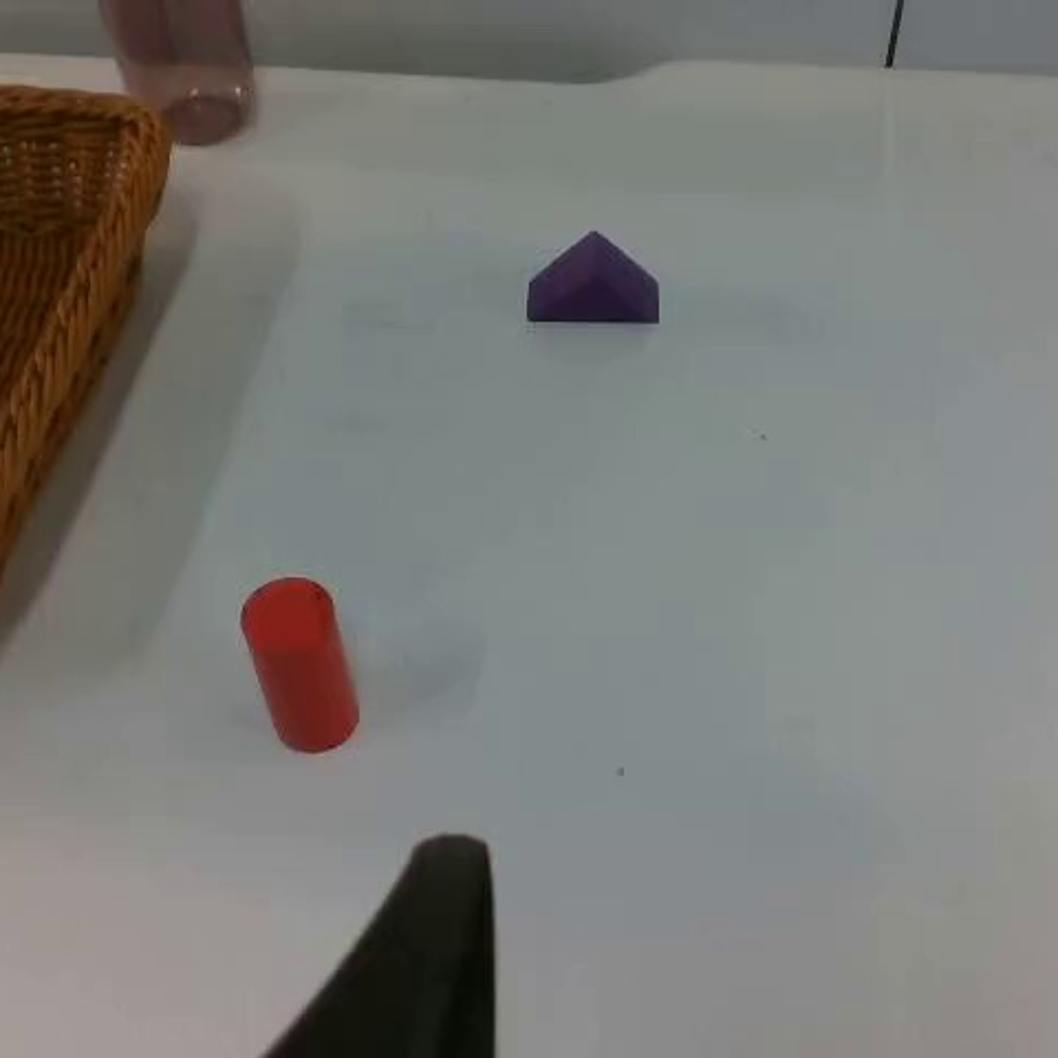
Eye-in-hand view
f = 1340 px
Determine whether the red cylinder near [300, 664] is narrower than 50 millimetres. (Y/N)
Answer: Y.
